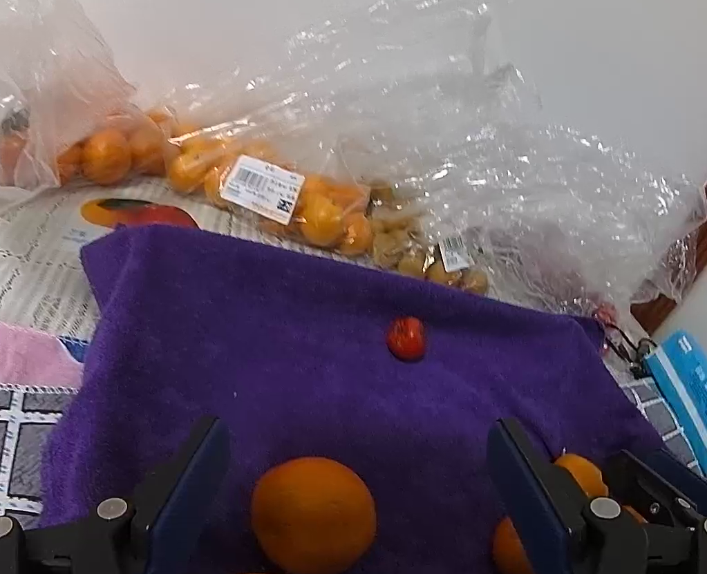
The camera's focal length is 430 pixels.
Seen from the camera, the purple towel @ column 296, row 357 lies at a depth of 213 millimetres.
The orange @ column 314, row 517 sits 116 millimetres from the camera.
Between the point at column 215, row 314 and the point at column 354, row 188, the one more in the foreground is the point at column 215, row 314.
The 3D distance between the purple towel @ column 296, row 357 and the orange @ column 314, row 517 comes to 104 millimetres.
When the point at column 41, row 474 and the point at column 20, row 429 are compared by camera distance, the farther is the point at column 20, row 429.
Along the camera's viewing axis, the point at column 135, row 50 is 289 millimetres out.
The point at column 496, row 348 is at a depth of 289 millimetres.
